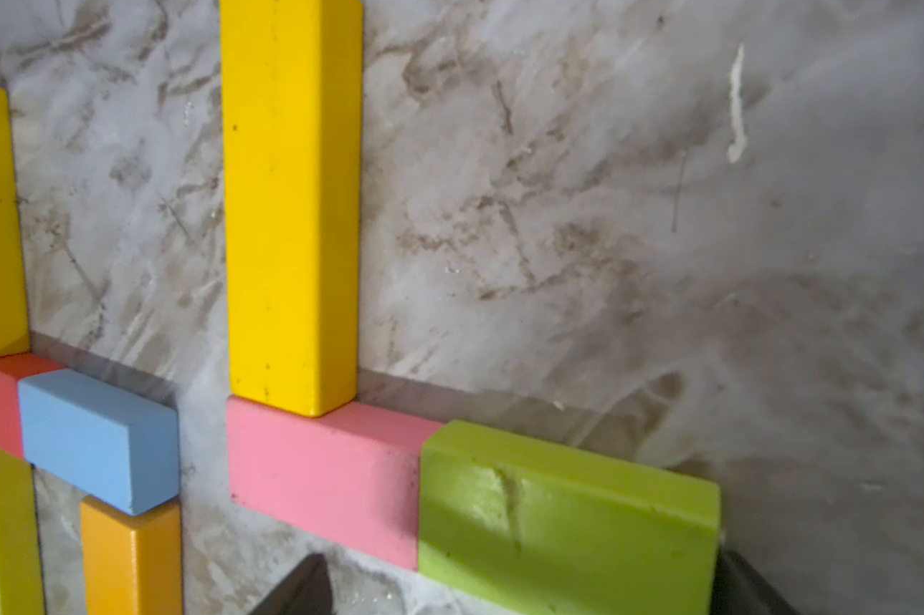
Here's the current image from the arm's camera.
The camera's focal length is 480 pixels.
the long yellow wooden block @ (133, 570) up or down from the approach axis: Down
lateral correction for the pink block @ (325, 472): Left
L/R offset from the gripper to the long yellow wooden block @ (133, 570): 123 millimetres left
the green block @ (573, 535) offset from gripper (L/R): 9 millimetres right
